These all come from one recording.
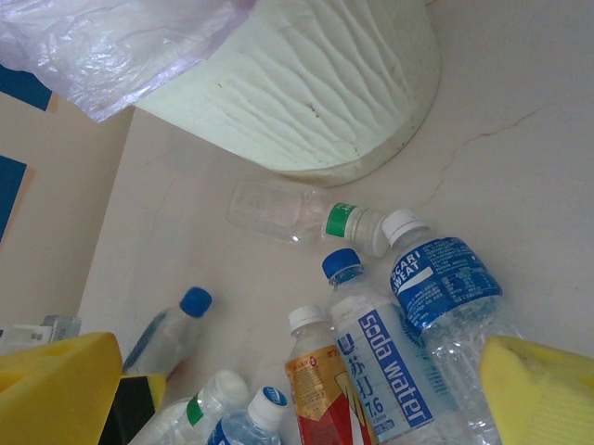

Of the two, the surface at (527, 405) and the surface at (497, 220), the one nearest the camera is the surface at (527, 405).
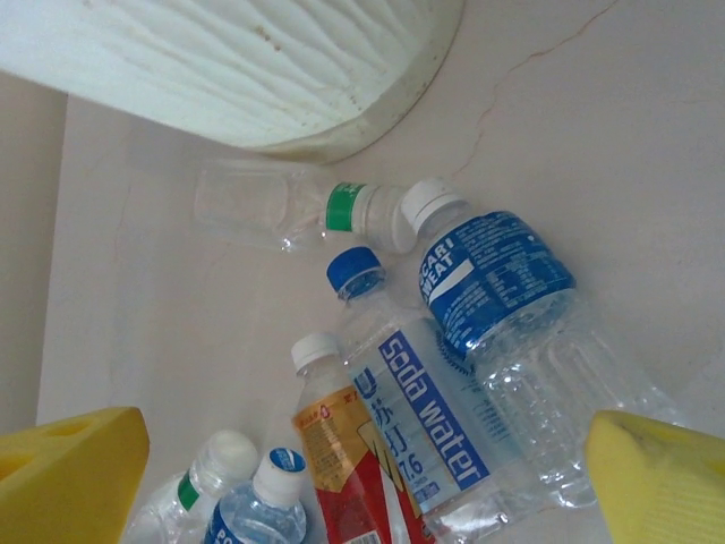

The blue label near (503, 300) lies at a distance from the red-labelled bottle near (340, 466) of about 12.1 cm.
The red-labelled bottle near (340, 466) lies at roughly 22.8 cm from the camera.
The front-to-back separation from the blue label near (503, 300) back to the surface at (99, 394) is 31.4 cm.
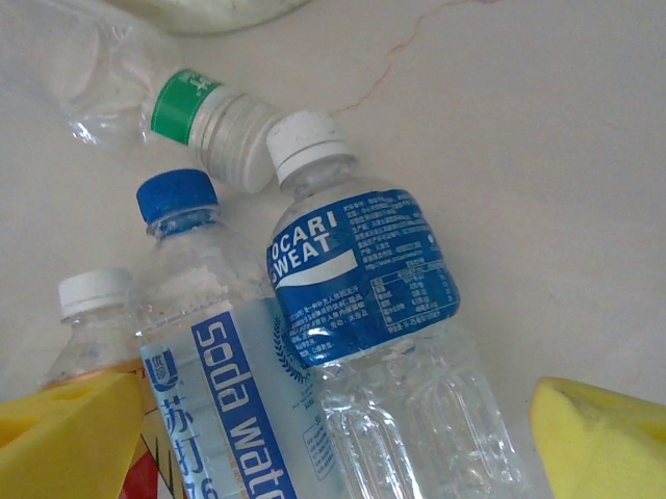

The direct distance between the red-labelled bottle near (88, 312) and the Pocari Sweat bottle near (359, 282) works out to 12.2 cm.
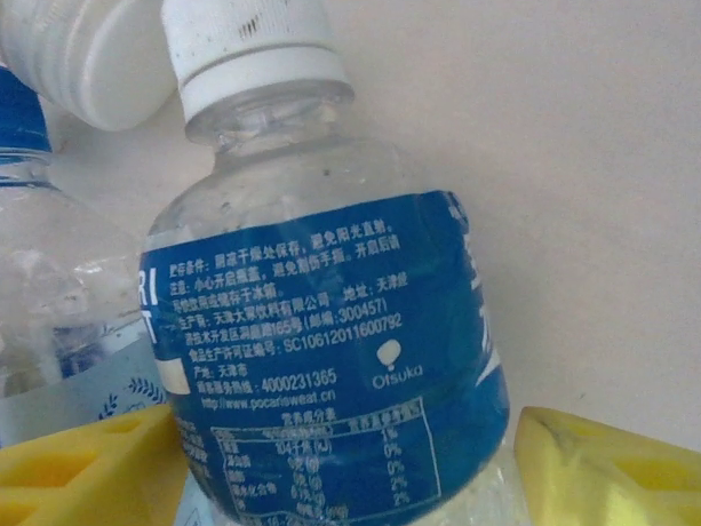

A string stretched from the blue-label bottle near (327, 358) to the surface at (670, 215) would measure 9.6 cm.
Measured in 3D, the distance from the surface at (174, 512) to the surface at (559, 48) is 13.1 cm.
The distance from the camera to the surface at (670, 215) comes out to 10.8 cm.
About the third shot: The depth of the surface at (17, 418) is 7.2 cm.
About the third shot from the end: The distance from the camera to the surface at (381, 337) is 22.5 cm.
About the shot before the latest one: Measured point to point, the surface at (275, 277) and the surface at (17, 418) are 8.5 cm apart.
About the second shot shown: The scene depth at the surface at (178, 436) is 40.4 cm.
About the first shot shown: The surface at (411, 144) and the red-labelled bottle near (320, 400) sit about 23.5 cm from each other.
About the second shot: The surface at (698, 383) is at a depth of 19.2 cm.
